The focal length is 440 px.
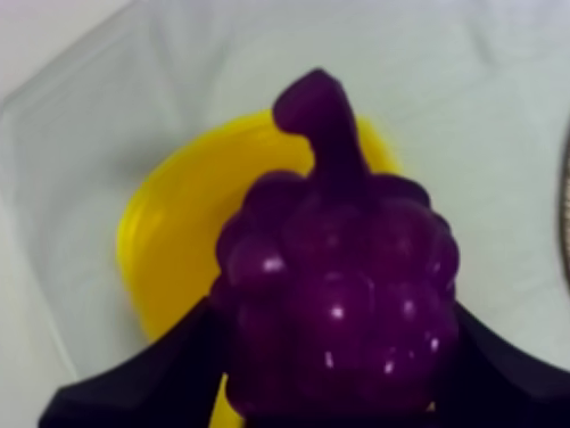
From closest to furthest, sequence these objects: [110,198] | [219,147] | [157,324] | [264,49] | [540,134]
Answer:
[219,147] → [157,324] → [540,134] → [264,49] → [110,198]

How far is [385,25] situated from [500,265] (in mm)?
221

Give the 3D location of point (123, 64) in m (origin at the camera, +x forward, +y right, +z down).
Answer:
(0.405, -0.164, -0.150)

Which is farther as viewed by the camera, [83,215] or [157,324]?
[83,215]

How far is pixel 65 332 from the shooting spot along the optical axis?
1.466 feet

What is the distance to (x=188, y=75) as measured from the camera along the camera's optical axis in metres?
0.386

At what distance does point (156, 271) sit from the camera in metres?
0.305

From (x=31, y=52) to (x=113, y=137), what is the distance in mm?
148

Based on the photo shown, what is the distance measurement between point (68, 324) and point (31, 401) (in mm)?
100

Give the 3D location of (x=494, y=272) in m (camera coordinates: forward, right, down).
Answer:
(0.328, 0.170, 0.048)

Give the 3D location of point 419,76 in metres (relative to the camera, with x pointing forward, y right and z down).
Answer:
(0.334, 0.108, -0.112)

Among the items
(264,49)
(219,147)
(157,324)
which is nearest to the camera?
(219,147)

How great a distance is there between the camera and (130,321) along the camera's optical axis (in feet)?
1.378

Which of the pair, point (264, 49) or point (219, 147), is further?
point (264, 49)

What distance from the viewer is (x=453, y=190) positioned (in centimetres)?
33.4

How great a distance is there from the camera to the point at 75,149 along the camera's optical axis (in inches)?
16.72

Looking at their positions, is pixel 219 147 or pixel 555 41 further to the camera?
pixel 555 41

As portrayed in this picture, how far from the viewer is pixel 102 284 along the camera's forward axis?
42.5 centimetres

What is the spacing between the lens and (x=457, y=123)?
0.329 metres

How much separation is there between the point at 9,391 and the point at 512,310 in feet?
1.602

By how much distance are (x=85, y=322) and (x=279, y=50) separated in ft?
1.125

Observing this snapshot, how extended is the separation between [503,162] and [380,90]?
0.381 ft

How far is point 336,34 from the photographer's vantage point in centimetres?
34.9
